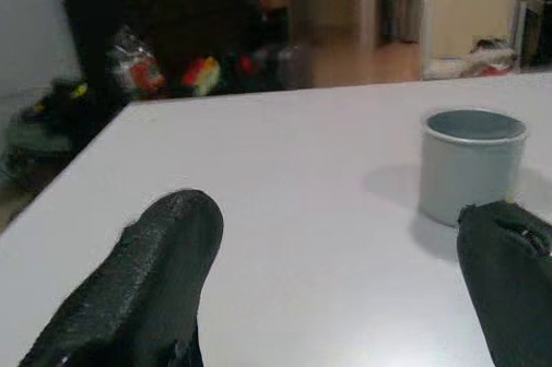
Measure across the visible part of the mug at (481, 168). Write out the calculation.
Actual size ≈ 7.6 cm
Edges: (421, 166), (518, 170)
Size in pixels = √((518 - 421)² + (170 - 166)²) = 97 px
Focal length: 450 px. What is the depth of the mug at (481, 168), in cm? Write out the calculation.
Depth = focal length × actual size / size in pixels = 450 × 7.6 / 97 = 35.3 cm
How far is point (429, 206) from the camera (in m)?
0.382
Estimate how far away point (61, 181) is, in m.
0.501
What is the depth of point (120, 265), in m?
0.068
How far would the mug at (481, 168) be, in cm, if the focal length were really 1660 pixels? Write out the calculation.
Depth = focal length × actual size / size in pixels = 1660 × 7.6 / 97 = 130.1 cm
